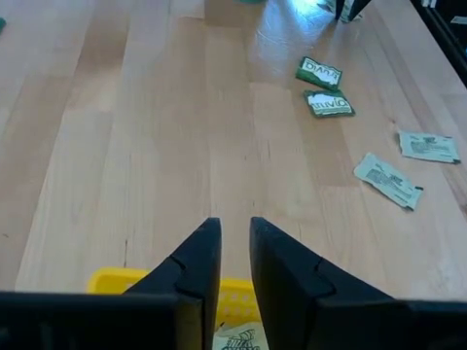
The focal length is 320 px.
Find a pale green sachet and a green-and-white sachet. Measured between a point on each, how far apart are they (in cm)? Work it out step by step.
Pale green sachet: pixel (374, 171), depth ≈ 30.4 cm
Green-and-white sachet: pixel (317, 73), depth ≈ 36.8 cm
Difference in the image plane ≈ 12.1 cm
Depth difference = 36.8 − 30.4 = 6.4 cm
Total distance = √(difference in the image plane² + depth difference²) = √(12.1² + 6.4²) = 13.7 cm
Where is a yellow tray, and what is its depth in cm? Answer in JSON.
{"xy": [112, 280], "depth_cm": 17.6}
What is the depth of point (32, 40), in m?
0.35
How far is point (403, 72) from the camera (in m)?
0.39
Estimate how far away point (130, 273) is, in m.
0.18
